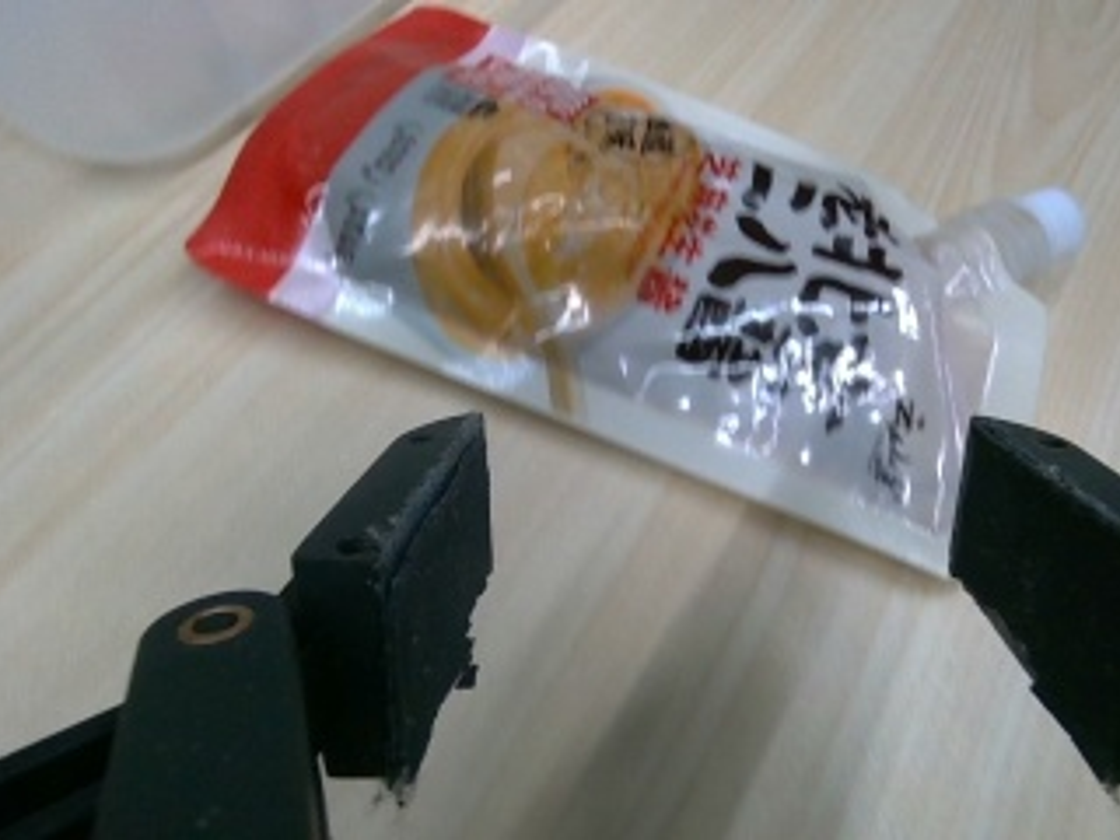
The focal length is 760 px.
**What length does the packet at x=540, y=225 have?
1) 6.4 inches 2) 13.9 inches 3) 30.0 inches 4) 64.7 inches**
1

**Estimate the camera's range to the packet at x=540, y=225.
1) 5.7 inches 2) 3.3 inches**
1

